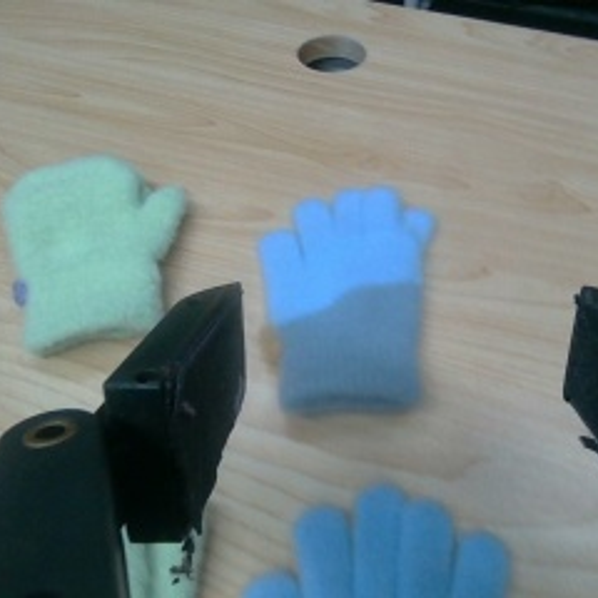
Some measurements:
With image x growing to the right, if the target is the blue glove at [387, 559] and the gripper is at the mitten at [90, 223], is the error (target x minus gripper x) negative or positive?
Positive.
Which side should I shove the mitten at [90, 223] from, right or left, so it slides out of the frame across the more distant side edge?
Left.
